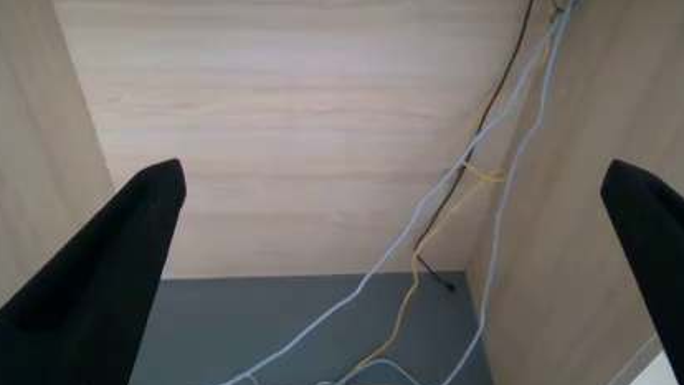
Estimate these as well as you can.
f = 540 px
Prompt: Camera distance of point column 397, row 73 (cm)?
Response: Maybe 88.5 cm.

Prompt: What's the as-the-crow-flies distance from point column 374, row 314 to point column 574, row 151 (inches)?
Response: Approximately 22.2 in.

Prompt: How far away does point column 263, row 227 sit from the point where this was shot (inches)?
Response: 43.8 in from the camera.

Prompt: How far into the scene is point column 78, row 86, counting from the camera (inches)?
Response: About 33.2 in from the camera.

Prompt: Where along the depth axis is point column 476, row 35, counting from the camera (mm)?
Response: Depth: 845 mm.

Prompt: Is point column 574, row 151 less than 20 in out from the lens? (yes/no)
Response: No.

